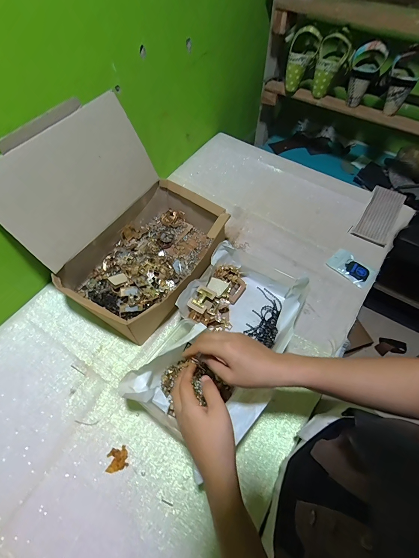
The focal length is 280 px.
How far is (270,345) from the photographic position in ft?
1.736

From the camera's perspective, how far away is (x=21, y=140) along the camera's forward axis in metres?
0.436

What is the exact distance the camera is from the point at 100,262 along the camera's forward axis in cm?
62.7

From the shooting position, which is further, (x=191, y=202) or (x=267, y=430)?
(x=191, y=202)

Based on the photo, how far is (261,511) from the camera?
410 mm

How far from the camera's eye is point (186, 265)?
59.2cm

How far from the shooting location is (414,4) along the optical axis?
2.150 ft

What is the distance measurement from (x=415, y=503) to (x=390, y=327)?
1.261m

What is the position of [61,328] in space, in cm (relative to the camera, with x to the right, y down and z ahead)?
(-30.7, 10.3, 56.9)

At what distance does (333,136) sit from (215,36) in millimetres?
599

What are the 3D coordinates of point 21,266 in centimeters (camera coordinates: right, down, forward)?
(-37.6, -2.4, 54.9)

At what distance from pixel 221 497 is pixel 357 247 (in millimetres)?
611

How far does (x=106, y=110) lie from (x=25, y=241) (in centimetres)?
27.9

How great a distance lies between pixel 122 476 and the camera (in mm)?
440

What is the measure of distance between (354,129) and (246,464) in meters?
1.150

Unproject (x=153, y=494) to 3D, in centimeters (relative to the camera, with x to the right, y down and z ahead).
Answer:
(-8.8, 33.8, 43.1)

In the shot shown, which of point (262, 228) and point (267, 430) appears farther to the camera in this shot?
point (262, 228)

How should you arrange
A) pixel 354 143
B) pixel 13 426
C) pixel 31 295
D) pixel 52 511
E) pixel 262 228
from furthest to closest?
pixel 354 143 → pixel 262 228 → pixel 31 295 → pixel 13 426 → pixel 52 511

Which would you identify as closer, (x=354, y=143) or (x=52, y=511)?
(x=52, y=511)

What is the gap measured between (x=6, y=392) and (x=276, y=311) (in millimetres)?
540

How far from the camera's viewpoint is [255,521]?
400 mm

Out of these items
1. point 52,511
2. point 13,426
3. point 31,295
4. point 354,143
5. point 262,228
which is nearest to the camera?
point 52,511

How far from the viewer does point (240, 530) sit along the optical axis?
270mm
